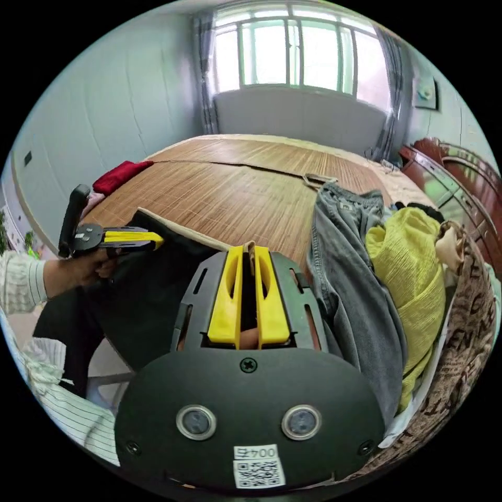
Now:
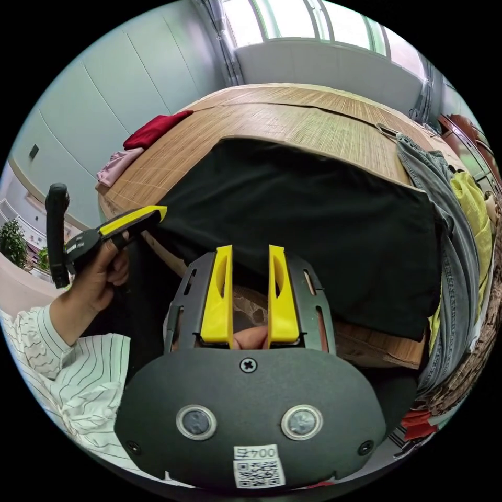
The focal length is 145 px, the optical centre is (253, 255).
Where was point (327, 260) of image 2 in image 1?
[151, 337]
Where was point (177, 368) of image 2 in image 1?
on the gripper
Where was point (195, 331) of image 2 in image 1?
on the gripper
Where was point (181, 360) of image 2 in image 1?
on the gripper
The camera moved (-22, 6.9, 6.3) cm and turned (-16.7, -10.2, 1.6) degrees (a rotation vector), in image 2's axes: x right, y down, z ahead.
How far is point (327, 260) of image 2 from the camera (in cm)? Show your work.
In image 1: (151, 337)
Lens distortion: too large to triangulate
Depth: about 17.4 cm
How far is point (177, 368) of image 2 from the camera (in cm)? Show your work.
In image 1: it moves with the camera, so can't triangulate
Depth: about 4.1 cm
